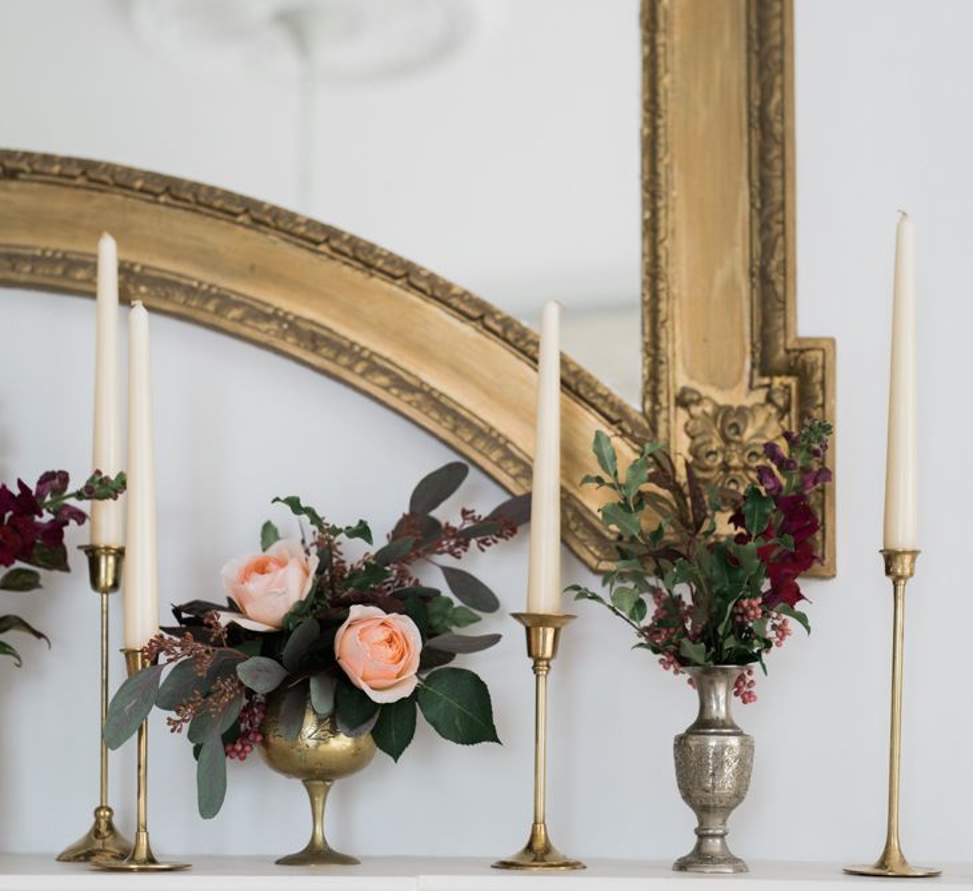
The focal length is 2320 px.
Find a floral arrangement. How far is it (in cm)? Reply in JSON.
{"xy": [329, 638], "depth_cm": 170.3}
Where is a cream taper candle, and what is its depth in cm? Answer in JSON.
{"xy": [139, 492], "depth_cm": 170.8}
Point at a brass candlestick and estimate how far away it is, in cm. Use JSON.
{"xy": [893, 847], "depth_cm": 167.4}
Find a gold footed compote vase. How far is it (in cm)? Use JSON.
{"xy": [315, 771], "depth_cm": 170.9}
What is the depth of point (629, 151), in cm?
189.1
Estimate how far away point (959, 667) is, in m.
1.83
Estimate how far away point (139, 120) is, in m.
1.92
